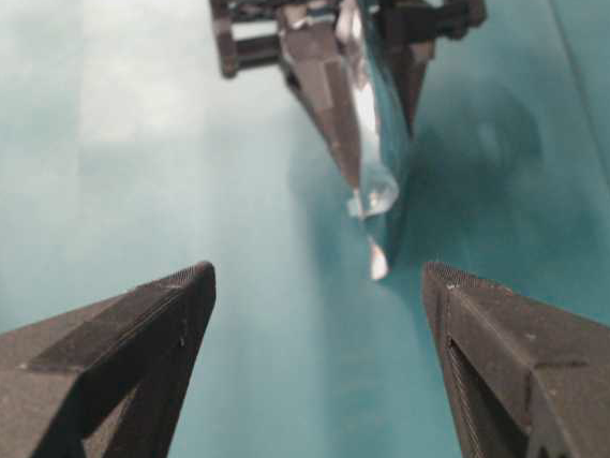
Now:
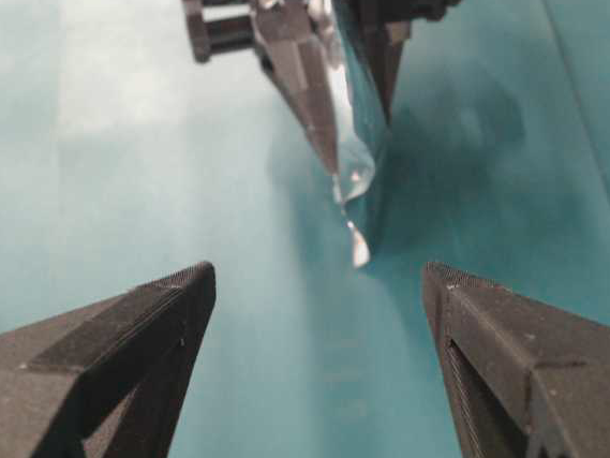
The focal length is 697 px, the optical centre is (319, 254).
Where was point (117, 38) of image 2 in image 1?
[138, 48]
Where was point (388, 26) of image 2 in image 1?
[413, 46]
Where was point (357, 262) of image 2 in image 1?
[375, 274]
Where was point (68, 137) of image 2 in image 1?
[88, 145]
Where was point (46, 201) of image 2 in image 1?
[66, 207]
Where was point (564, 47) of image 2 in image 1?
[579, 67]
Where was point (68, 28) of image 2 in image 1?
[89, 38]
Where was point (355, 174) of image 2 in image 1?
[376, 191]
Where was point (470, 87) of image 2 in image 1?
[485, 104]
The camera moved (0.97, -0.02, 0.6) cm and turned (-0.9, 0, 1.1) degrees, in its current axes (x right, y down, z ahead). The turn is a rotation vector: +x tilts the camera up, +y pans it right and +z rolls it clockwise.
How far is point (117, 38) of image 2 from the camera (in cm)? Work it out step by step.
Match in image 1: (138, 48)
Lens distortion: small
With the camera's turn undone = (138, 48) rotated by (0.9, 0, -1.1) degrees = (133, 40)
Disparity in x = 133 - 117 = 16 px
Pixels from centre = 133 - 319 = -186 px
Depth = (focal length * move right - pixels from centre * move ahead) / disparity = (697 * 0.97 - (-186) * 0.6) / 16 = (676.09 - (-111.6)) / 16 = 787.69 / 16 = 49.2 cm
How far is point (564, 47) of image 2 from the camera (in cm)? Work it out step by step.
Match in image 1: (579, 67)
Lens distortion: small
With the camera's turn undone = (579, 67) rotated by (0.9, 0, -1.1) degrees = (576, 50)
Disparity in x = 576 - 564 = 12 px
Pixels from centre = 576 - 319 = 257 px
Depth = (focal length * move right - pixels from centre * move ahead) / disparity = (697 * 0.97 - 257 * 0.6) / 12 = (676.09 - 154.2) / 12 = 521.89 / 12 = 43.5 cm
